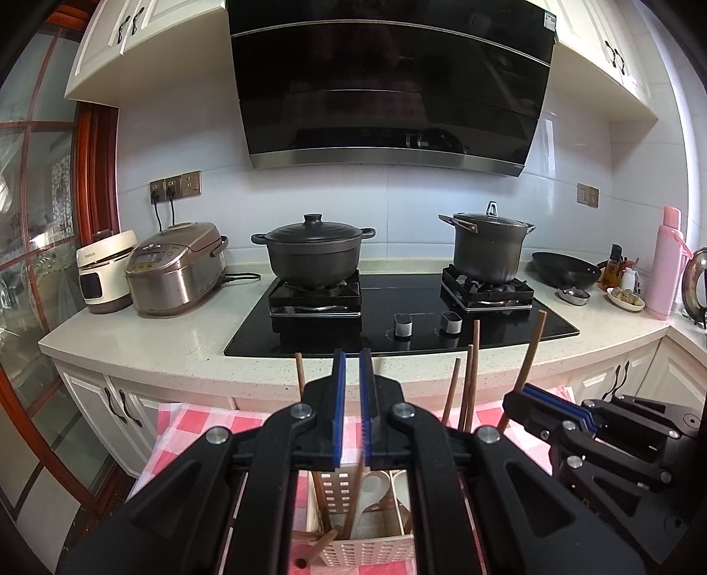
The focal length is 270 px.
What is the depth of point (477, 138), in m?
0.69
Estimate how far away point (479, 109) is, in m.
0.61
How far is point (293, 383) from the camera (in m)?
0.41
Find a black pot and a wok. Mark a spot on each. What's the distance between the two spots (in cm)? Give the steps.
Black pot: at (315, 252), depth ≈ 56.7 cm
Wok: at (563, 272), depth ≈ 74.4 cm
Offset in the image plane ≈ 81.5 cm
Depth offset = 74.4 − 56.7 = 17.7 cm
Distance = √(offset in the image plane² + depth offset²) = √(81.5² + 17.7²) = 83.4 cm
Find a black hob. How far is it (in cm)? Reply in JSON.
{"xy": [420, 296], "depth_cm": 72.2}
